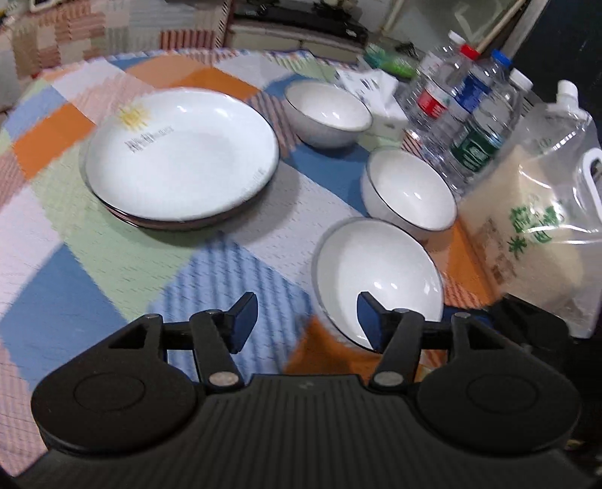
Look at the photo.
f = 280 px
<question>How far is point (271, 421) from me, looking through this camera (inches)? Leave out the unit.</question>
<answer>1.9</answer>
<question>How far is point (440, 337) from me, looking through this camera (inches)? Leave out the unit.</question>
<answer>3.4</answer>
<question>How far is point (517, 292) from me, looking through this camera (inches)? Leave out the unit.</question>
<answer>10.7</answer>
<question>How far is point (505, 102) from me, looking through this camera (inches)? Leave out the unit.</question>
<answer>11.2</answer>
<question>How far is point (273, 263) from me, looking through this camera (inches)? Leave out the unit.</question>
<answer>11.1</answer>
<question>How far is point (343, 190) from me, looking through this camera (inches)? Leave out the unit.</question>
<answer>14.3</answer>
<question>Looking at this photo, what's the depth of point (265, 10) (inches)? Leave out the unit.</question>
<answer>40.9</answer>
